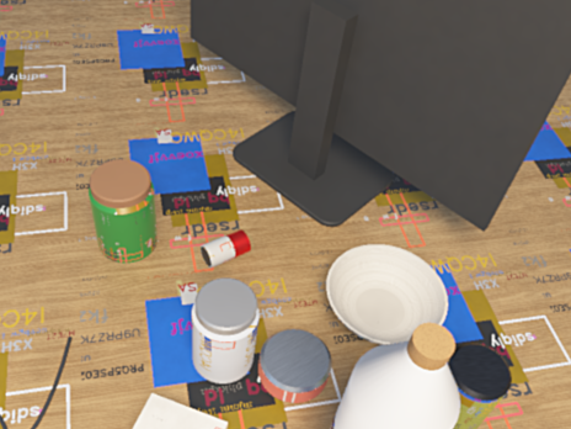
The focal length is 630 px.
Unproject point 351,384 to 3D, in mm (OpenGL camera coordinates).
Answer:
(52, -135, -497)

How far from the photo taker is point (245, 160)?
981 mm

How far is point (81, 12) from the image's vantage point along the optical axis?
1.224m

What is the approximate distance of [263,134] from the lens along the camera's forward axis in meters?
1.026

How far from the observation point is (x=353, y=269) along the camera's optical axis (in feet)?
2.780

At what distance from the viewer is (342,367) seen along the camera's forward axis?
2.519 ft

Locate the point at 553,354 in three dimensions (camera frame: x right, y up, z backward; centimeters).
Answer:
(34.5, -18.0, -81.5)

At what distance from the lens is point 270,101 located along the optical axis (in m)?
1.102

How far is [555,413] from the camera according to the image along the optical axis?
2.489ft

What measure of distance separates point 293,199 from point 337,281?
167 millimetres

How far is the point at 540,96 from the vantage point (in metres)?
0.676

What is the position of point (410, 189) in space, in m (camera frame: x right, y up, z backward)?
(0.195, 0.039, -0.993)

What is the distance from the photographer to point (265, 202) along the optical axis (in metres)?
0.940

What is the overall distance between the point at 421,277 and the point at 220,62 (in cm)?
57.1
